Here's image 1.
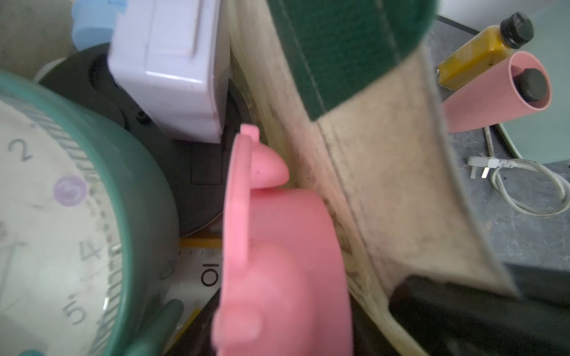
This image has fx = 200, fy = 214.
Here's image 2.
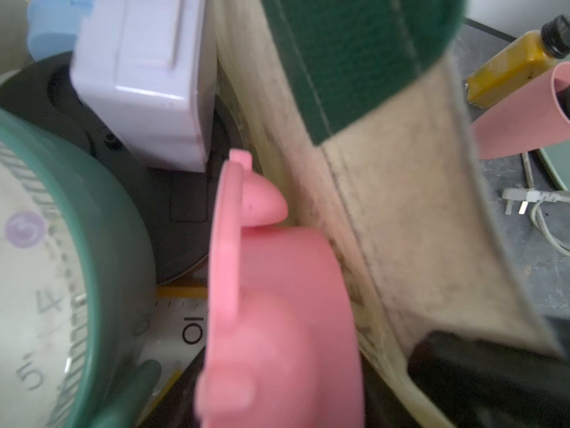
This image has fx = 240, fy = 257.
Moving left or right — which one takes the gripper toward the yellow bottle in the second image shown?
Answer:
Right
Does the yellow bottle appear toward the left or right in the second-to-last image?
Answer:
Right
